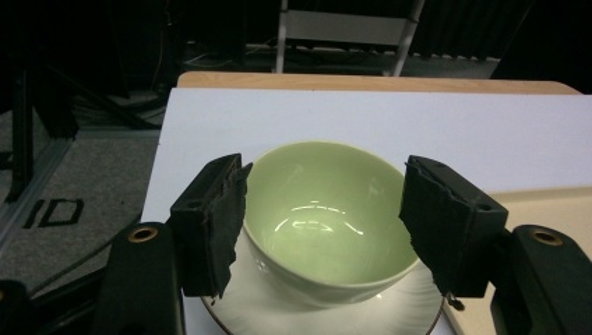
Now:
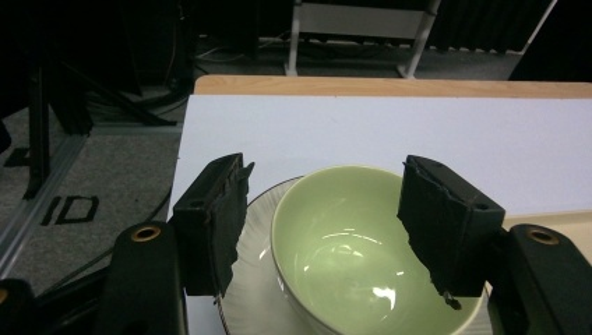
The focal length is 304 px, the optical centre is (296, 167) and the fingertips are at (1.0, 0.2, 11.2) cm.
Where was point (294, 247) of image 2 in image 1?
[264, 220]
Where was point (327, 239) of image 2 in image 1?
[298, 213]
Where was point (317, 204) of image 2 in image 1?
[287, 177]
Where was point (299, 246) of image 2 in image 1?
[269, 219]
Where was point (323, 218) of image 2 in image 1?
[293, 191]
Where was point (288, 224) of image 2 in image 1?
[256, 197]
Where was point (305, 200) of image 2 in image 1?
[273, 172]
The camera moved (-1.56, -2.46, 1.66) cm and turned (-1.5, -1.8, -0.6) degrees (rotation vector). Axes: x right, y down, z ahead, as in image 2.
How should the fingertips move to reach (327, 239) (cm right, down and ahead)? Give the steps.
Match in image 1: (298, 213)
Lens distortion: small
With the camera's turn undone = (298, 213) rotated by (1.5, 1.8, 0.6) degrees = (307, 205)
Parallax in y = 205 - 239 = -34 px
Pixels from centre = 205 - 167 = 38 px
Depth = (focal length × move down - pixels from centre × move ahead) / parallax = (304 × (-2.46) - 38 × 1.66) / (-34) = (-747.84 - 63.08) / (-34) = -810.92 / (-34) = 23.9 cm
Right of the camera = (x - centre x) × depth / focal length = (327 - 296) × 23.9 / 304 = 2.4 cm
Down from the camera = (y - centre y) × depth / focal length = (239 - 167) × 23.9 / 304 = 5.7 cm
From the fingertips = (right, down, depth) - fingertips = (2.4, 5.7, 23.9) - (1.0, 0.2, 11.2) = (1.4, 5.5, 12.7) cm
Would closing now pinch that exact spot? no
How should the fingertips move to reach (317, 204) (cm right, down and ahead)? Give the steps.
Match in image 1: (287, 177)
Lens distortion: small
With the camera's turn undone = (287, 177) rotated by (1.5, 1.8, 0.6) degrees = (296, 169)
Parallax in y = 169 - 204 = -35 px
Pixels from centre = 169 - 167 = 2 px
Depth = (focal length × move down - pixels from centre × move ahead) / parallax = (304 × (-2.46) - 2 × 1.66) / (-35) = (-747.84 - 3.32) / (-35) = -751.16 / (-35) = 21.5 cm
Right of the camera = (x - centre x) × depth / focal length = (317 - 296) × 21.5 / 304 = 1.5 cm
Down from the camera = (y - centre y) × depth / focal length = (204 - 167) × 21.5 / 304 = 2.6 cm
From the fingertips = (right, down, depth) - fingertips = (1.5, 2.6, 21.5) - (1.0, 0.2, 11.2) = (0.5, 2.4, 10.3) cm
Would closing now pinch that exact spot? no
